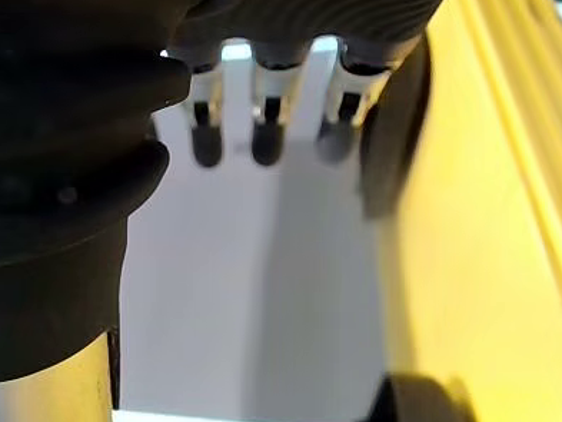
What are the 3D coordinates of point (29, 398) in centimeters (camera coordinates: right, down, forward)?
(-4.5, 3.4, 7.2)

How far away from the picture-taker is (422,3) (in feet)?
0.309

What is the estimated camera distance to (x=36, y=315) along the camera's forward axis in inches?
2.53

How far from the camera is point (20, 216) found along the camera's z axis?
0.052 meters

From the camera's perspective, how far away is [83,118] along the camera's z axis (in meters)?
0.051

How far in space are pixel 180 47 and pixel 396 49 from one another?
0.055 m

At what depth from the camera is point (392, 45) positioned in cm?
11.1

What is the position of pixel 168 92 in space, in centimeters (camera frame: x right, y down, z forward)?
(-1.7, -1.8, 6.4)

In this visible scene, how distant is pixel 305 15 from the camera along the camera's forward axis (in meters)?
0.094

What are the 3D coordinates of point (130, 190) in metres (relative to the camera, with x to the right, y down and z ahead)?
(-0.023, -0.003, 0.062)

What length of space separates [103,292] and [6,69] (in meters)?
0.041

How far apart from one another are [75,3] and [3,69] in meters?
0.011

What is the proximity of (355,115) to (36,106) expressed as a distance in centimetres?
13.2

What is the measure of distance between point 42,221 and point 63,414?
0.047 meters

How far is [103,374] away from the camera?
0.083m

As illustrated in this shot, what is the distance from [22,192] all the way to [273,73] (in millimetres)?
100

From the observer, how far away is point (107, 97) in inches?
2.10

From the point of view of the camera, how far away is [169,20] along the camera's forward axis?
2.39 inches
